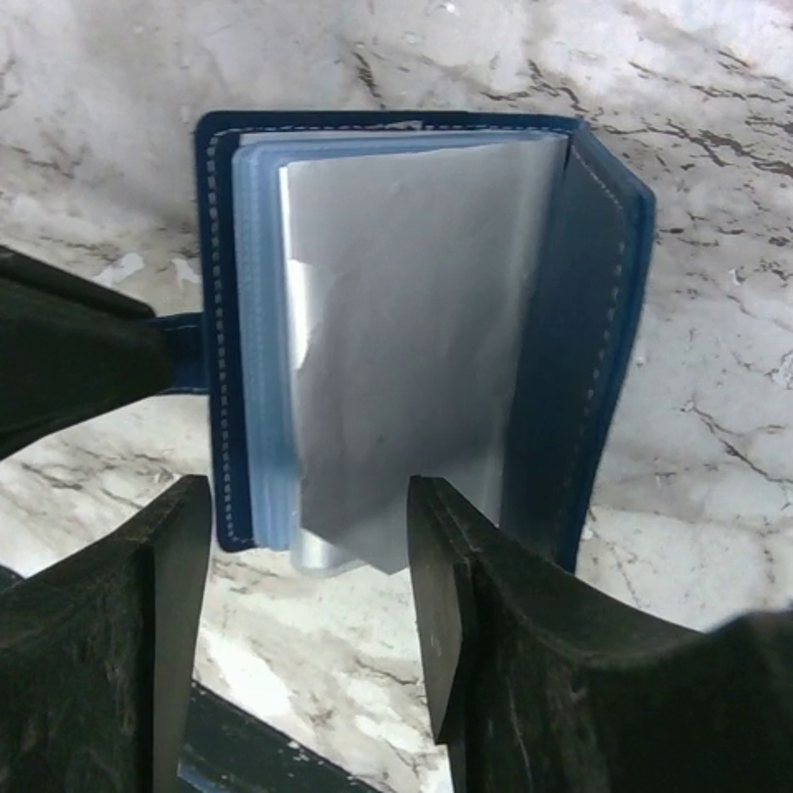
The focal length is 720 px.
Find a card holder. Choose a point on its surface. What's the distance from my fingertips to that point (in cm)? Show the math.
Where the fingertips would meet: pixel (310, 490), depth ≈ 14.9 cm
Card holder: pixel (579, 289), depth ≈ 12.5 cm
Forward = object depth - fingertip depth = 12.5 - 14.9 = -2.4 cm
Right of the fingertips ≈ 4.8 cm
Down from the fingertips ≈ -3.8 cm
Total distance = √(forward² + right² + down²) = √((-2.4)² + 4.8² + (-3.8)²) = 6.6 cm
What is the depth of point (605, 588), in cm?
19.7
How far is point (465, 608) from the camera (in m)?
0.09
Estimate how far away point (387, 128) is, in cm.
14.1
